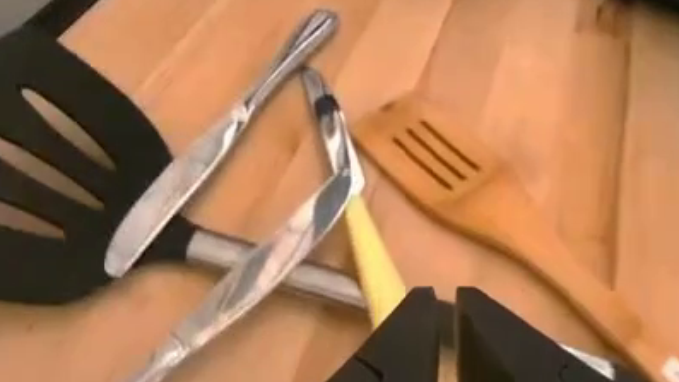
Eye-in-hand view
1. Can you measure the black slotted turner seen at [4, 160] to the yellow-handled utensil seen at [377, 266]?
174 millimeters.
2. How far off is the yellow-handled utensil seen at [377, 266] from whoever took this picture?
249 millimeters.
3. does the black slotted turner seen at [4, 160] exceed 110 millimeters in distance from the camera
True or false?
True.
